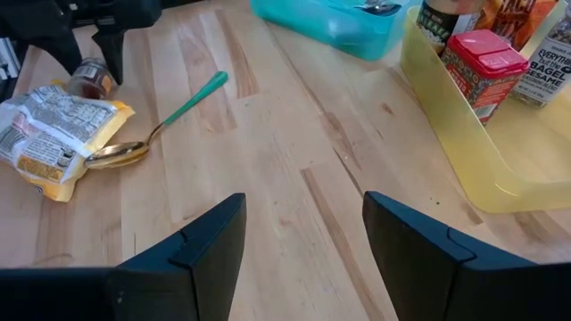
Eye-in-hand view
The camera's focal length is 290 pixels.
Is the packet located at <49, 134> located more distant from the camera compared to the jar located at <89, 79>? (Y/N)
N.
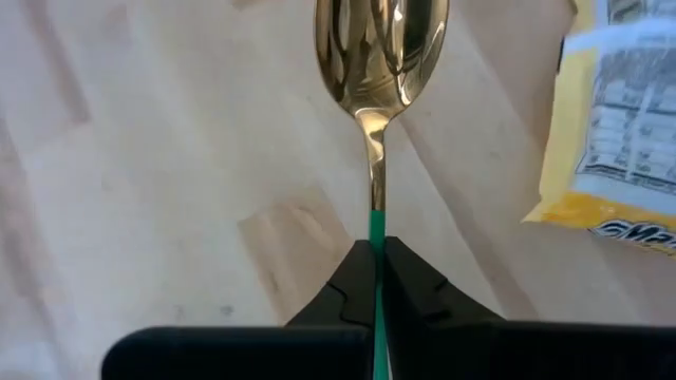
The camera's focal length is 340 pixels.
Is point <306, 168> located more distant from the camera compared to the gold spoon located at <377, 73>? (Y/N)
Y.
